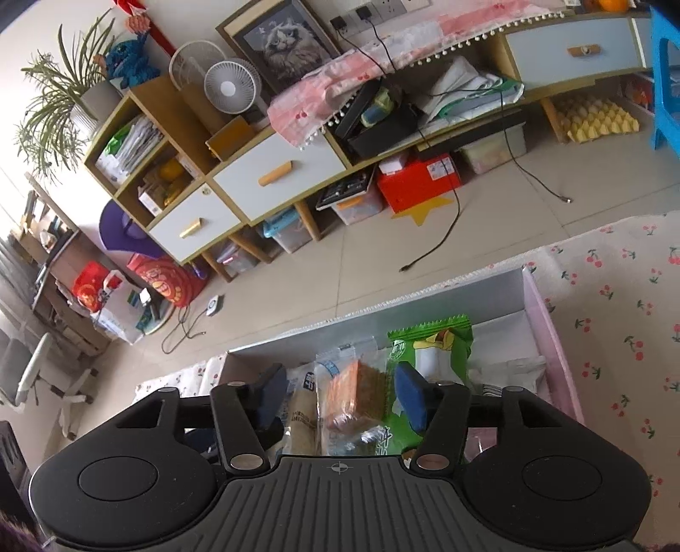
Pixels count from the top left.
From the lens, the green packet at pixel <429, 343> is about 17.3 cm away.
The 3D distance between the spot at <352, 354> and the green packet at pixel <429, 343> comes to 7.1 cm.
The spot at <179, 209> lies at roughly 95.0 cm from the camera.
Seen from the camera, the spot at <464, 122> lies at a depth of 67.2 cm.
The distance from the camera to the spot at <75, 322> is 168.2 cm.
Measured from the camera, the farther of the spot at <313, 174> and the spot at <171, 405> is the spot at <313, 174>.
The spot at <466, 340> sits 18.3 cm from the camera.
